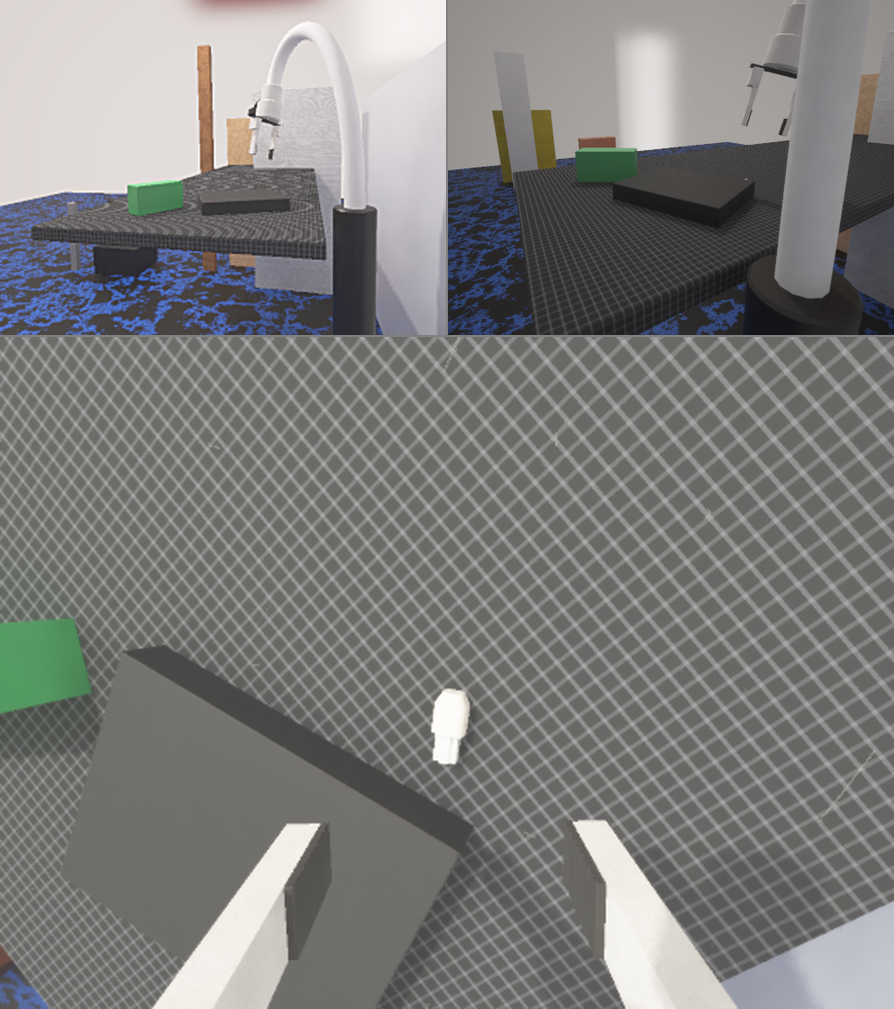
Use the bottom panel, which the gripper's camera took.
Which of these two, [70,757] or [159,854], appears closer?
[159,854]

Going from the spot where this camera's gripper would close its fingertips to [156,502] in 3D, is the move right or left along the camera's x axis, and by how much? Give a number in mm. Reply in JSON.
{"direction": "left", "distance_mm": 166}

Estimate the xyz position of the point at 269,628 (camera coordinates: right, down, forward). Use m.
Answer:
(-0.100, -0.025, 0.282)

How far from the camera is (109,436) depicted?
28.8 centimetres

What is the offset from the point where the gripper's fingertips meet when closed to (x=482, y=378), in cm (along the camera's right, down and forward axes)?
(1.7, -18.6, 8.8)

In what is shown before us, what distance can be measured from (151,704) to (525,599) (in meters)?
0.209

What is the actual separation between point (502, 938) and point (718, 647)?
0.190 m

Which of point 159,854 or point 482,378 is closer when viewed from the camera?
point 482,378

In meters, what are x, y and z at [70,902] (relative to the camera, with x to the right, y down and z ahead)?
(-0.272, 0.166, 0.363)

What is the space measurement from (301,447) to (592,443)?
14.5cm

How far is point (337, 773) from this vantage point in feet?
0.847

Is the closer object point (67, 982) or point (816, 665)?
point (816, 665)

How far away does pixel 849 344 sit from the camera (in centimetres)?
19.5

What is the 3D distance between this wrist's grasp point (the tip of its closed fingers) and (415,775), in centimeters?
13.3

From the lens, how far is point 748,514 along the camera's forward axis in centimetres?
21.4

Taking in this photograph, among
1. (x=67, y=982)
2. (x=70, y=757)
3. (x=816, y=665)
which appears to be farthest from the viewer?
(x=67, y=982)

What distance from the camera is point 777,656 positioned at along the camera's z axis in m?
0.220

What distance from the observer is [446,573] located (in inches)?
9.89

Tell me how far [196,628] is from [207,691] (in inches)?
1.74

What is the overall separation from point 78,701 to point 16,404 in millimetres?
182

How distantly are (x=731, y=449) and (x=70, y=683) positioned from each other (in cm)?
37.9

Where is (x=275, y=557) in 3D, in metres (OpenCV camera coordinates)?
(-0.094, -0.062, 0.274)

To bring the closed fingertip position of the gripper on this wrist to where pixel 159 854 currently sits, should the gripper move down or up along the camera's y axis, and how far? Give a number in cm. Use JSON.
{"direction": "down", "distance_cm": 5.4}

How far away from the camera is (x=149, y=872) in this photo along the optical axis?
0.296m

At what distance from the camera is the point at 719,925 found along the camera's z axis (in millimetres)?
246

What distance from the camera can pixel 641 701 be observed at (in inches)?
9.36

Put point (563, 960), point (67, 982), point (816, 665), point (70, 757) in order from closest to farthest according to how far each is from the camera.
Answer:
point (816, 665)
point (563, 960)
point (70, 757)
point (67, 982)
